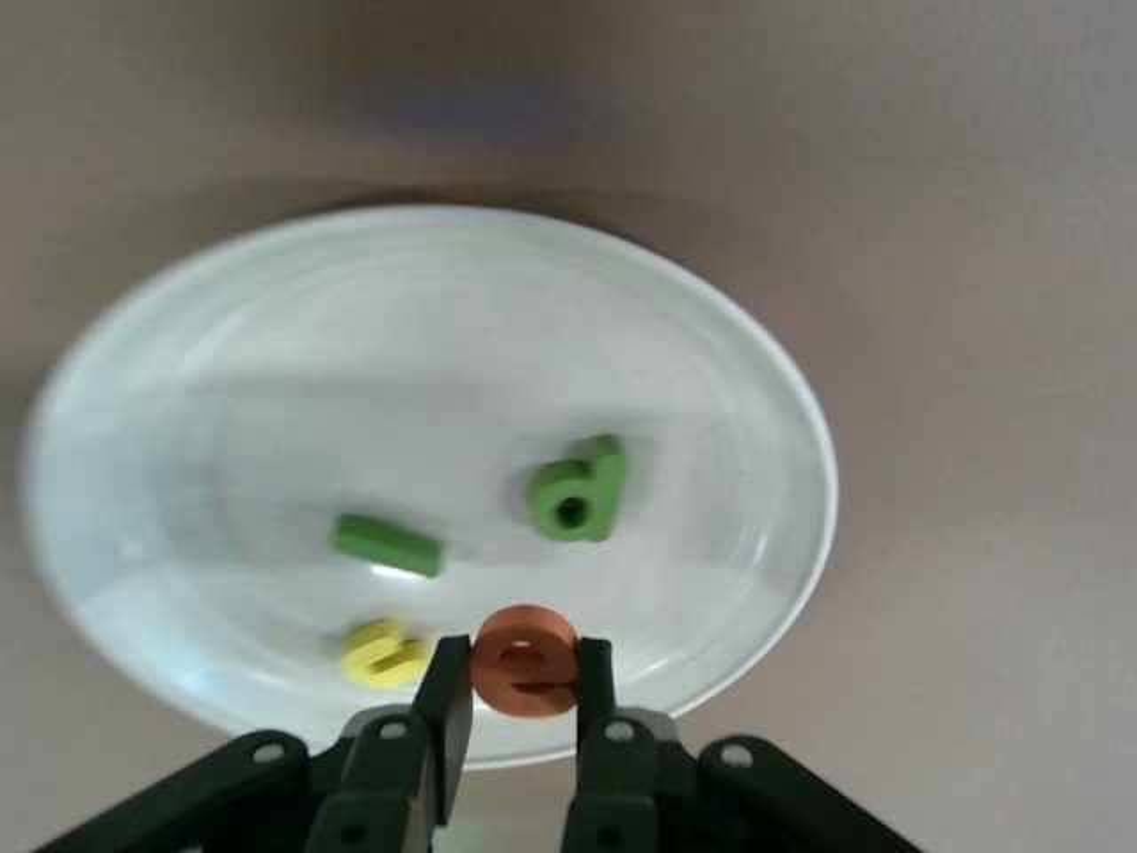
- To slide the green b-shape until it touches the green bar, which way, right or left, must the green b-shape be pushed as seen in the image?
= left
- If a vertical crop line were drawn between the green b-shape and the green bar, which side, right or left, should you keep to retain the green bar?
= left
